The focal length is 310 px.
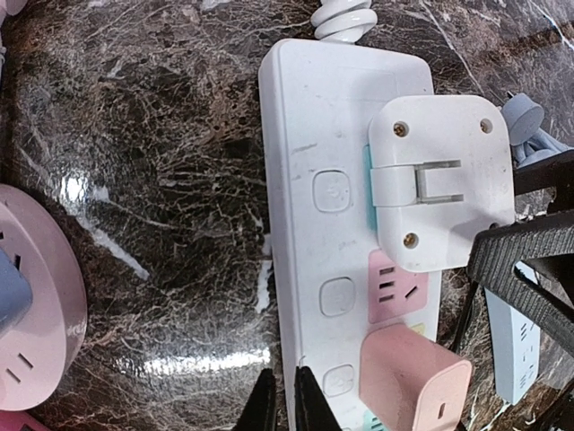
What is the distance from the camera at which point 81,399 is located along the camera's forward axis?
0.383 feet

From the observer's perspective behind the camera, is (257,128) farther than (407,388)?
Yes

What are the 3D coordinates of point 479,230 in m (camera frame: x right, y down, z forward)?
(0.075, 0.005, 0.099)

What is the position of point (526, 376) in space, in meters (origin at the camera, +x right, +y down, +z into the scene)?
(0.225, 0.146, 0.191)

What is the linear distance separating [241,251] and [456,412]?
115 mm

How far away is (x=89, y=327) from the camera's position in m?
0.12

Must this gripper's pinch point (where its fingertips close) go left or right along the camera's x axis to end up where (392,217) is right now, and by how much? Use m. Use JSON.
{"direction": "right", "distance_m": 0.037}

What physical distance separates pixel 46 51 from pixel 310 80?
0.12m

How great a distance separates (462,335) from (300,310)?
15.1 centimetres

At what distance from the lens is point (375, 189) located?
0.355 feet

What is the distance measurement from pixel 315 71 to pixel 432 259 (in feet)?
0.27

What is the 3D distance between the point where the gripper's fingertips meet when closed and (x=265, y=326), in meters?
0.05

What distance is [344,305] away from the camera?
0.12 meters

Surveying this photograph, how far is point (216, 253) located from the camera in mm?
133

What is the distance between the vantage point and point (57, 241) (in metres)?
0.10

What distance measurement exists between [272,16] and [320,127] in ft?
0.23

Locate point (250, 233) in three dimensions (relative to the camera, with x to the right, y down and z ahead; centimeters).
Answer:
(-1.3, 0.8, 13.7)

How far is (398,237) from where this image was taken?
0.10 meters

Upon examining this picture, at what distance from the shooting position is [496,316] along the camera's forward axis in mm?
183

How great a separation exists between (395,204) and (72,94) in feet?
0.46

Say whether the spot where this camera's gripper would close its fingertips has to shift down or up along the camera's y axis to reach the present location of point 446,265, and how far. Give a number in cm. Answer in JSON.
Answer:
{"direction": "up", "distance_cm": 3.6}

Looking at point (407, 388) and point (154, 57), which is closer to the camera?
point (407, 388)

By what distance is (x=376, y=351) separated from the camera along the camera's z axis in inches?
4.40

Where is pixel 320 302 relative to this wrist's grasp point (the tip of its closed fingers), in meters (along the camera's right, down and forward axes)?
(0.013, -0.021, 0.023)

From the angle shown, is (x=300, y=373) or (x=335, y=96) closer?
(x=300, y=373)

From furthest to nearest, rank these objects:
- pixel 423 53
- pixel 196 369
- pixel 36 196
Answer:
pixel 423 53 → pixel 196 369 → pixel 36 196

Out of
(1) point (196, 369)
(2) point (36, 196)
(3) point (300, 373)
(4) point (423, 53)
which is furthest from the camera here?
(4) point (423, 53)
